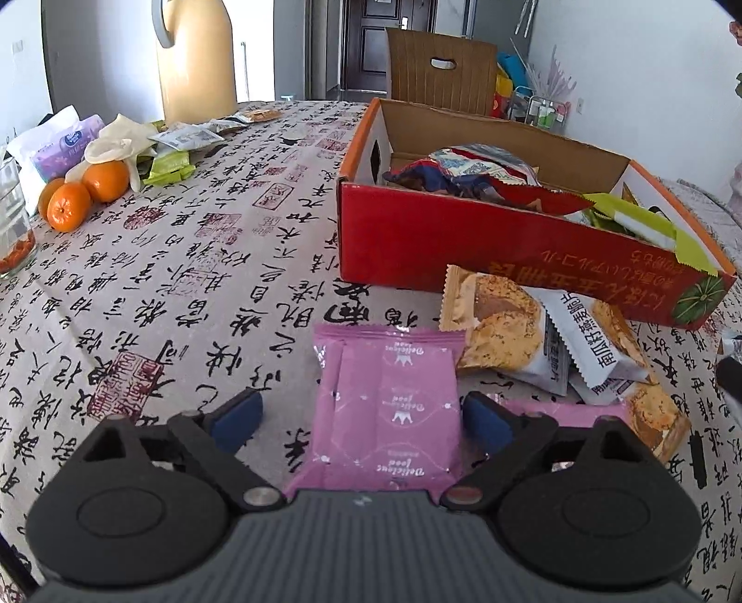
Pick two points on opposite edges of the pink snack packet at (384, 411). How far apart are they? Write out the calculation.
Actual size ≈ 5.9 cm
Endpoints: (316, 409), (460, 414)
Apparent size = √((460 - 316)² + (414 - 409)²) = 144 px
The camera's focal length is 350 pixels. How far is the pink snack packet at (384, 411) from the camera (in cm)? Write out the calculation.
Depth = focal length · actual size / apparent size = 350 · 5.9 / 144 = 14.3 cm
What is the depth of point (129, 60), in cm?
194.6
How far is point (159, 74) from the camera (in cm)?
41.3
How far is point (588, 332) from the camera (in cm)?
14.8
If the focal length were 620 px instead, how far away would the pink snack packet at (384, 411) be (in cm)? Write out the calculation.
Depth = focal length · actual size / apparent size = 620 · 5.9 / 144 = 25.4 cm
